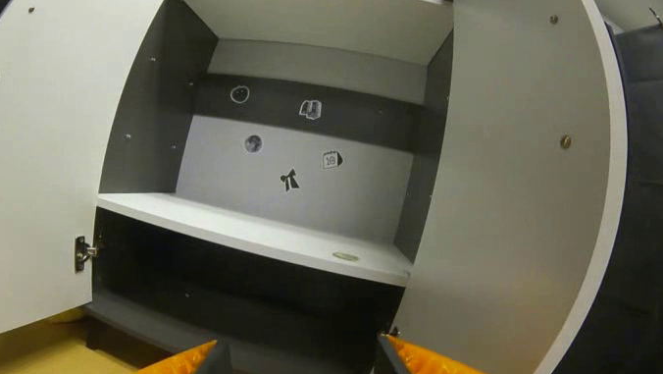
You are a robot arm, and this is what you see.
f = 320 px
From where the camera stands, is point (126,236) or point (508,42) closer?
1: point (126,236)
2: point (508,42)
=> 2
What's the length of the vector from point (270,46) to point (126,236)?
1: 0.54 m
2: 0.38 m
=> 1
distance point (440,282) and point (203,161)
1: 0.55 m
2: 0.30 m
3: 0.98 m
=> 1
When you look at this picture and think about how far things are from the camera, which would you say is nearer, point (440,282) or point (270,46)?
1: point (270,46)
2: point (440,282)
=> 2
